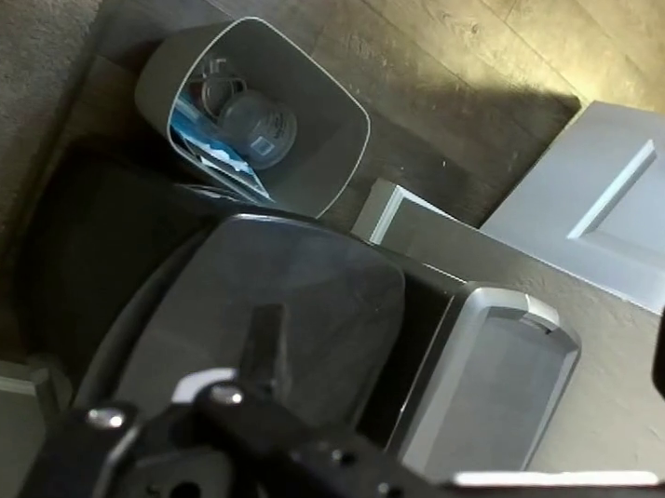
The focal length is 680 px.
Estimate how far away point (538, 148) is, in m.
1.592
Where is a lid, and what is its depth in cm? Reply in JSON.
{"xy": [318, 275], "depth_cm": 65.3}
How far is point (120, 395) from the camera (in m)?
0.569
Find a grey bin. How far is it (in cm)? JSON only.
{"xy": [505, 387], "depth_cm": 83.6}
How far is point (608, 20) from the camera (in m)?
1.565
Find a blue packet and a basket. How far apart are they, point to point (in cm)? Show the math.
Blue packet: at (210, 146), depth: about 96.6 cm
Basket: at (322, 131), depth: about 102.9 cm
Gap across the image: about 15.9 cm
Depth gap = 102.9 - 96.6 = 6.3 cm
Distance = sqrt(gap across the image^2 + depth gap^2) = sqrt(15.9^2 + 6.3^2) = 17.1 cm
